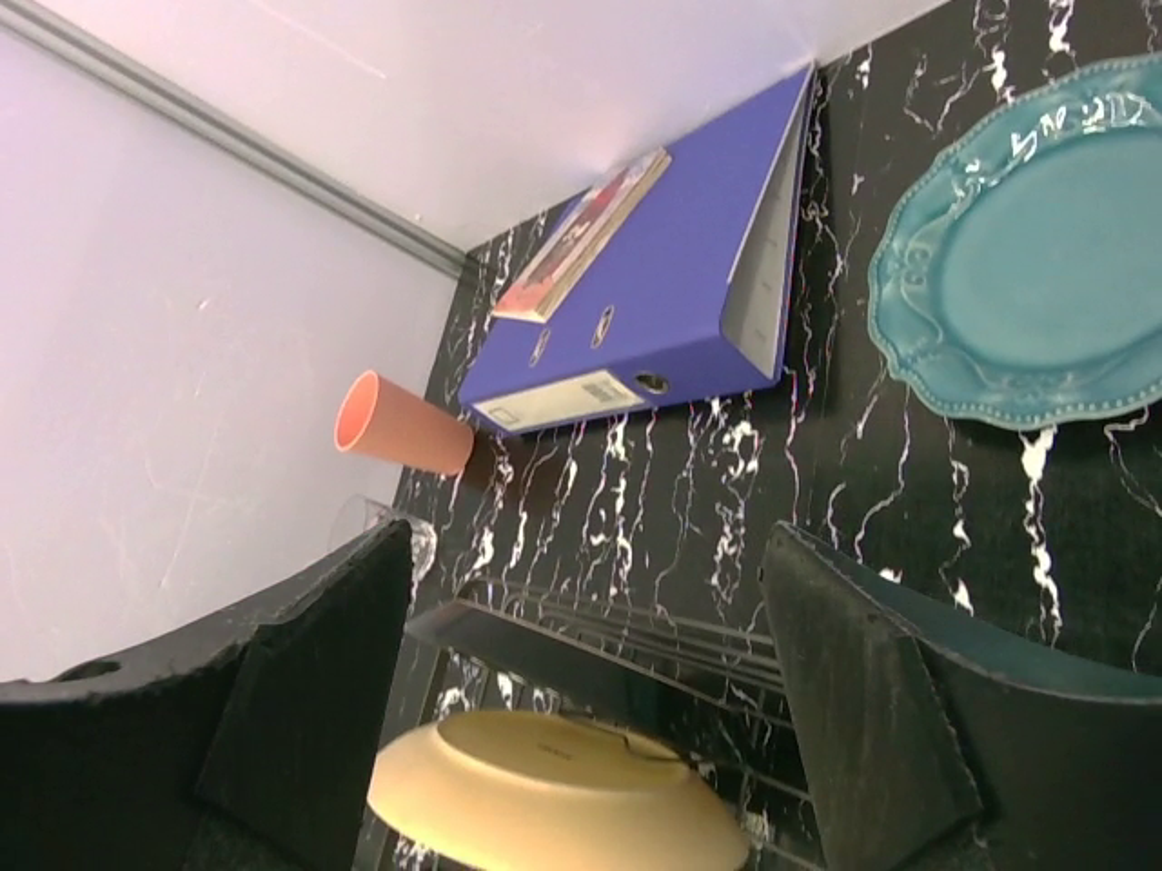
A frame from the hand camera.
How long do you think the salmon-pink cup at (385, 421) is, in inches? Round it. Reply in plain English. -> The object referred to as the salmon-pink cup at (385, 421) is roughly 6 inches long.
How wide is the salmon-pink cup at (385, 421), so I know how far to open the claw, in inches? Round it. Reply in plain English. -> The width across the salmon-pink cup at (385, 421) works out to 3 inches.
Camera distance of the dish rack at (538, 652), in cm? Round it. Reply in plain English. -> In this image, the depth of the dish rack at (538, 652) is roughly 31 centimetres.
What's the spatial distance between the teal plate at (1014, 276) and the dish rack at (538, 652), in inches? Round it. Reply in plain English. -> The straight-line distance between the teal plate at (1014, 276) and the dish rack at (538, 652) is 13 inches.
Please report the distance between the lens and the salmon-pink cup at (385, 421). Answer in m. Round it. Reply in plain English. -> The range from the camera to the salmon-pink cup at (385, 421) is 0.70 metres.
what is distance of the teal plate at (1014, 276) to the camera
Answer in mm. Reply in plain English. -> Along the camera's viewing axis, the teal plate at (1014, 276) is 383 millimetres out.
